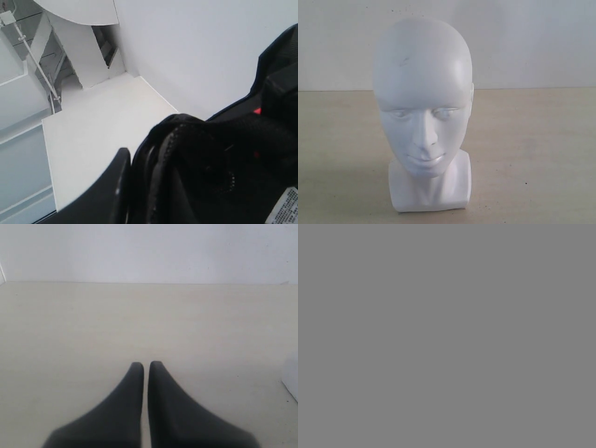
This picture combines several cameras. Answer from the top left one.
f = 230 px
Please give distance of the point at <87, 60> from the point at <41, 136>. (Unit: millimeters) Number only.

702

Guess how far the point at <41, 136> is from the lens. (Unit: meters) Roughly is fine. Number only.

1.81

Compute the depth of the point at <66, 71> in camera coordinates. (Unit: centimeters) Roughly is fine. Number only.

189

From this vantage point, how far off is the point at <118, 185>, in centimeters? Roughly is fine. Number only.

8

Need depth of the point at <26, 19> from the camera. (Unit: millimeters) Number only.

1607

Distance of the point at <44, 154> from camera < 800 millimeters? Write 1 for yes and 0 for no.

0

